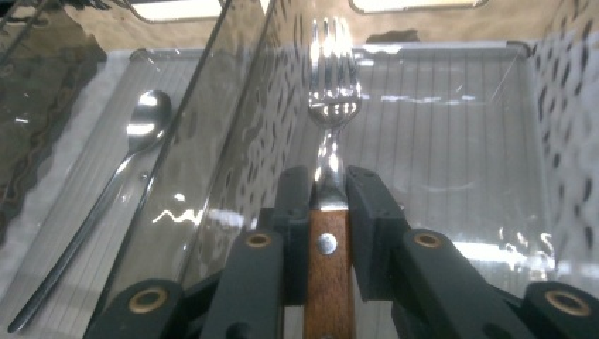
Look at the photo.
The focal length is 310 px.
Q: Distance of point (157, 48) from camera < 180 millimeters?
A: No
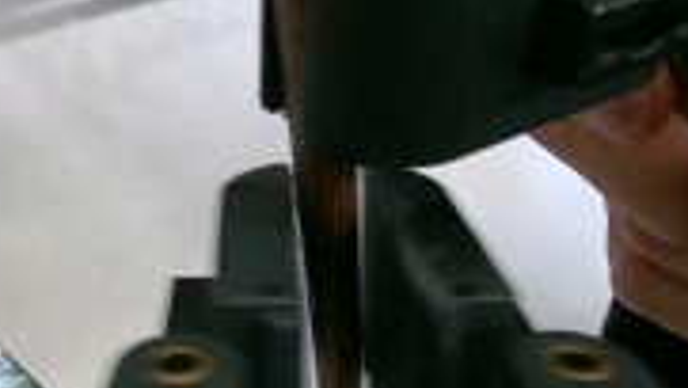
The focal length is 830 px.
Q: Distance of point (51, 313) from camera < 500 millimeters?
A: Yes
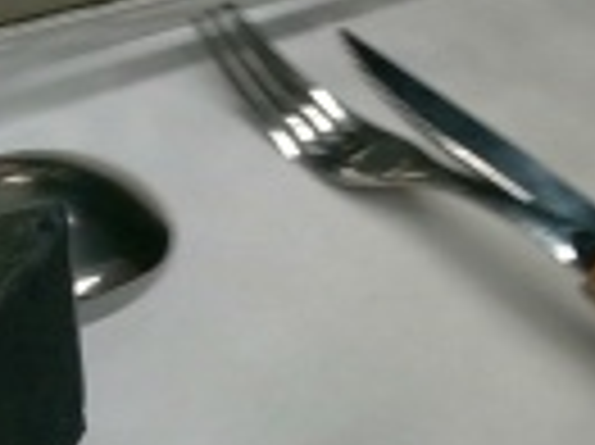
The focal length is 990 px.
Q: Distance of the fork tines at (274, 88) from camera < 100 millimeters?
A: No
